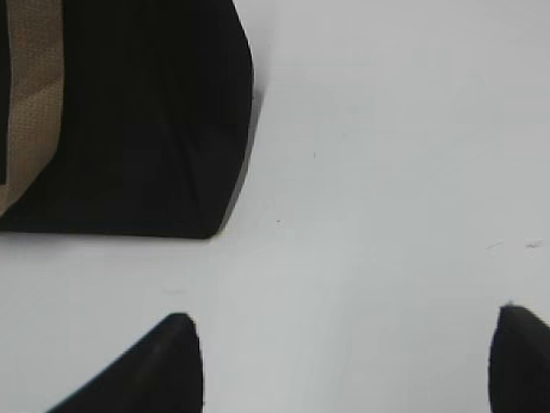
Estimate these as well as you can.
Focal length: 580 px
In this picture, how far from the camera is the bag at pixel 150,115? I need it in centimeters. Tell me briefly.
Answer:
Close to 31.4 centimeters.
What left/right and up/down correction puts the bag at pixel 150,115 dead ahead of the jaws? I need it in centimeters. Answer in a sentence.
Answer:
Slide 10.1 centimeters to the left and 0.2 centimeters up.
